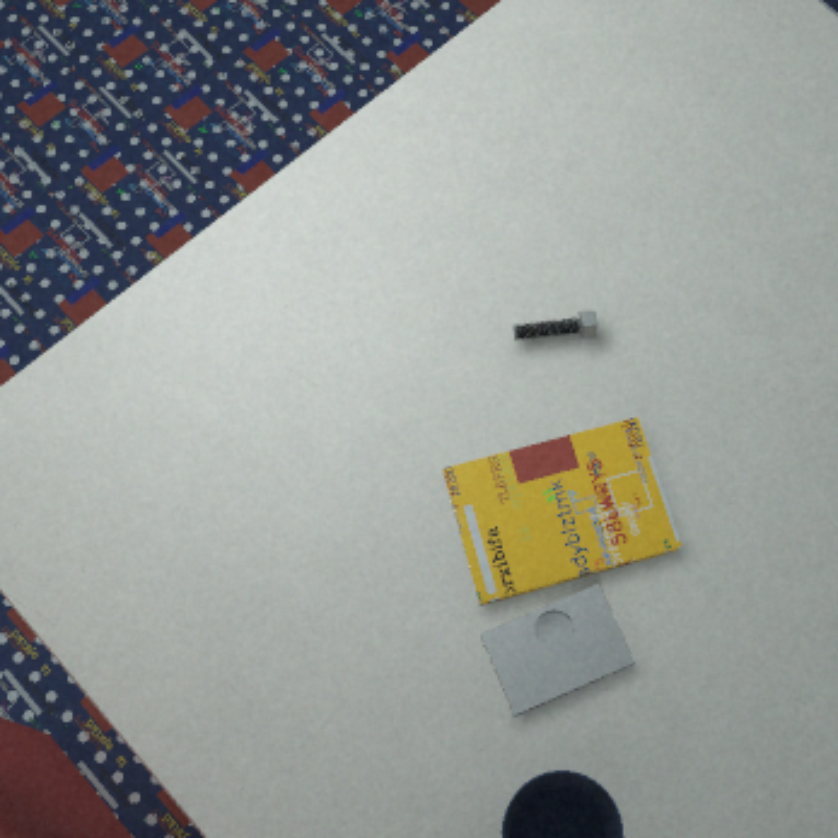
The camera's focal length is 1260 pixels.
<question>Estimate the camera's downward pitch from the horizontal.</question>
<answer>70 deg</answer>
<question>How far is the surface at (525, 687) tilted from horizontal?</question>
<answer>0 deg</answer>
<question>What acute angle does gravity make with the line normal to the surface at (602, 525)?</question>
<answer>0 deg</answer>
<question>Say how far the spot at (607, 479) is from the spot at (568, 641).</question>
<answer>14.8 cm</answer>
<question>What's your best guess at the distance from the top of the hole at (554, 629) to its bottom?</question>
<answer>0.6 cm</answer>
